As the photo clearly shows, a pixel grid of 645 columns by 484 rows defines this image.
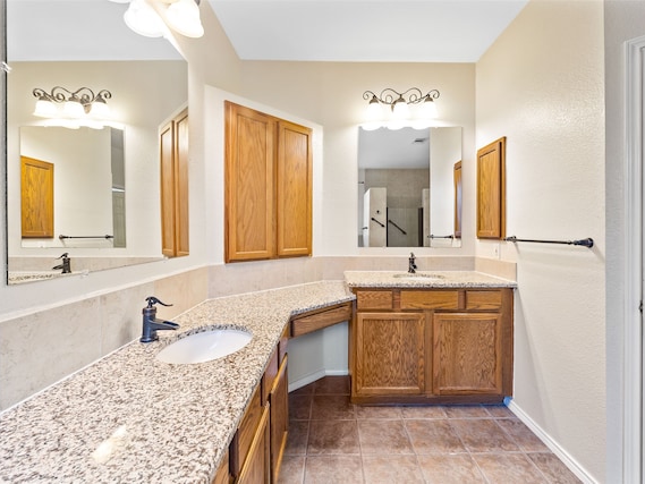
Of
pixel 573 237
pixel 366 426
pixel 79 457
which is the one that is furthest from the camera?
pixel 366 426

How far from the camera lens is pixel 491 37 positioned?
89.1 inches

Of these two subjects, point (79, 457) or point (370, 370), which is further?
point (370, 370)

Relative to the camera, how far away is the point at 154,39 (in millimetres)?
1413

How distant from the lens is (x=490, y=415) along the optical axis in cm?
209

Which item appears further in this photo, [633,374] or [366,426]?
[366,426]

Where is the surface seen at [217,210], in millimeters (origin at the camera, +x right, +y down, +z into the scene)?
(-683, -207, 2059)

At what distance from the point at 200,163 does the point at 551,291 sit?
2204 mm

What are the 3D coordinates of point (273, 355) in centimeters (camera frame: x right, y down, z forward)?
(-20, 47, 130)

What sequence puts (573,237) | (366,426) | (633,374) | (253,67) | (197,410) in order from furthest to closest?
(253,67), (366,426), (573,237), (633,374), (197,410)

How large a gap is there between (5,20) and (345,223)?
7.05ft

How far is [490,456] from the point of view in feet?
5.63

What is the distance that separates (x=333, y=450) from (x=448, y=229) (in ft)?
6.18

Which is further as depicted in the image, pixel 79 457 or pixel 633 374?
pixel 633 374

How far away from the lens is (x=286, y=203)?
2370 mm

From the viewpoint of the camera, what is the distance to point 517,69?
2031mm

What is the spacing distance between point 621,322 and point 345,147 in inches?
82.2

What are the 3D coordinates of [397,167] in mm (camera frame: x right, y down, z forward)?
(655, -650, 2677)

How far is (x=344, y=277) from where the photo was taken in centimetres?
266

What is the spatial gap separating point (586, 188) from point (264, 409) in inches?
69.9

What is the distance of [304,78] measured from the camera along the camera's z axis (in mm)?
2604

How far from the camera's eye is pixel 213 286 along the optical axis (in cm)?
205

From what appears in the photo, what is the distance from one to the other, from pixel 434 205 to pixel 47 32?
2.51 meters
